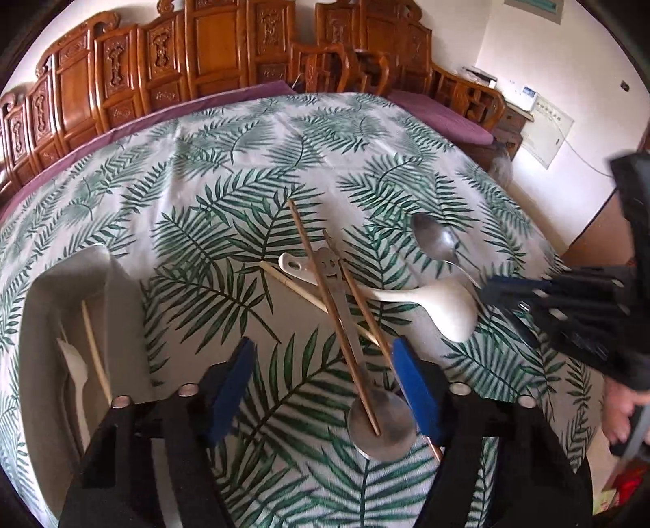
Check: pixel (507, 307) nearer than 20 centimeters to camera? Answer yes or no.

Yes.

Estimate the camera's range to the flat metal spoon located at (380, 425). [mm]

135 millimeters.

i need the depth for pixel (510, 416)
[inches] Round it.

2 inches.

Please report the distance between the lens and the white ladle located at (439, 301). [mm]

172 millimeters.

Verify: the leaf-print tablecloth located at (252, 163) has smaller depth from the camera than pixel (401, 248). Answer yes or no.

No.

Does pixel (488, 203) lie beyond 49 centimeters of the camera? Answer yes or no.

No.

